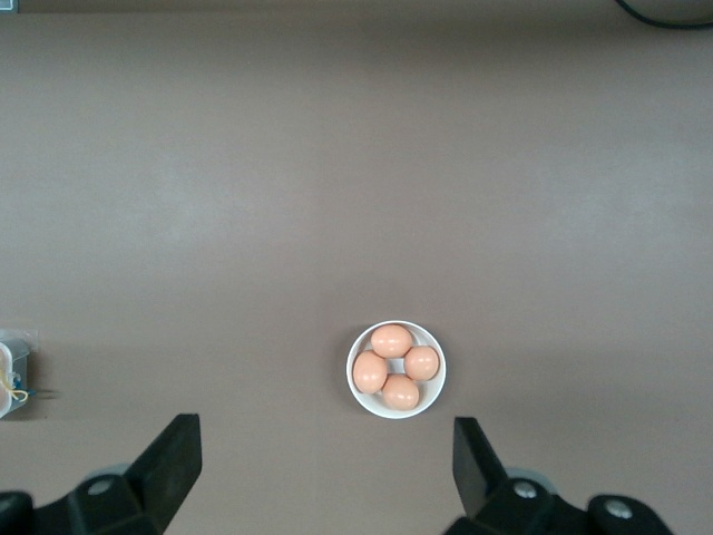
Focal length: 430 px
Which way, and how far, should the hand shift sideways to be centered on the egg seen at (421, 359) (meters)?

0.09 m right

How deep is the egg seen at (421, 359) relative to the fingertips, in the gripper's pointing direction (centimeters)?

35 cm

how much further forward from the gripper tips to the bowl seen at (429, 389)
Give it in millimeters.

353 mm

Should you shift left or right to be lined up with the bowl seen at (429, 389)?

right

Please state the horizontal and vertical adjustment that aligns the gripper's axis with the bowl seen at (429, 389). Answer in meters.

0.10 m right; 0.13 m down

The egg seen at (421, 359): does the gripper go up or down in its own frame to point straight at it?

down

